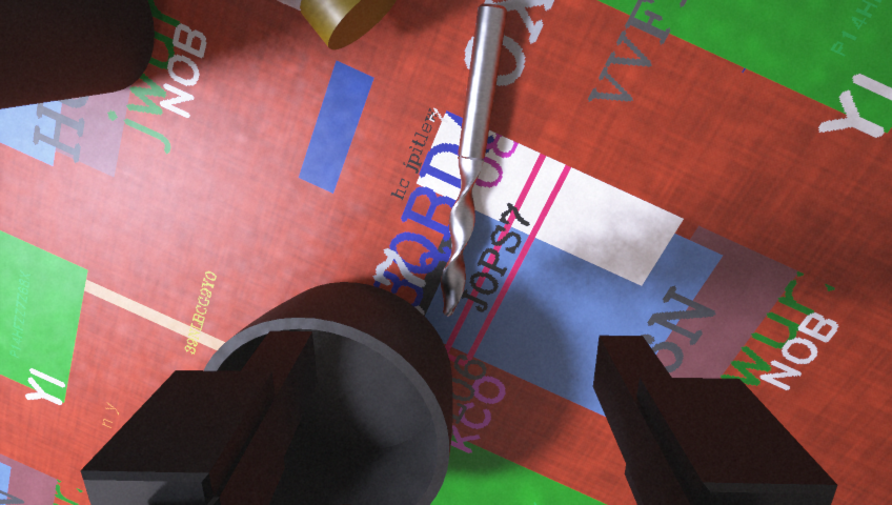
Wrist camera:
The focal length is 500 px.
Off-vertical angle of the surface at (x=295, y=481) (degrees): 5 deg
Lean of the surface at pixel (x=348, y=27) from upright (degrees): 0 deg
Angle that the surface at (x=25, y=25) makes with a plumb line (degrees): 6 deg
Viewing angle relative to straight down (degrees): 20 deg
